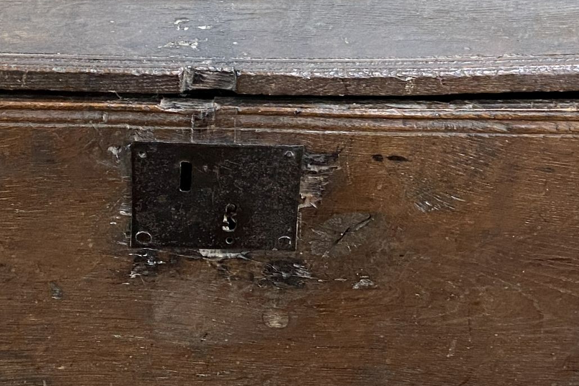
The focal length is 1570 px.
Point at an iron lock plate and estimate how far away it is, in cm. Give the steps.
Location: (215, 197)
Edges: (132, 195), (299, 198)
Size in pixels = sqrt((299 - 132)^2 + (198 - 195)^2) = 167 px
Physical size: about 11.8 cm
Distance = focal length * physical size / size in pixels = 1570 * 11.8 / 167 = 110.9 cm
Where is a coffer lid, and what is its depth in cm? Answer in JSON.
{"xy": [204, 3], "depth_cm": 117.1}
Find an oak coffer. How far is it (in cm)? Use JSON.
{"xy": [198, 185], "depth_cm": 110.7}
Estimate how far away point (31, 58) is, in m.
1.076
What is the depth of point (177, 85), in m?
1.074
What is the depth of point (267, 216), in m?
1.119
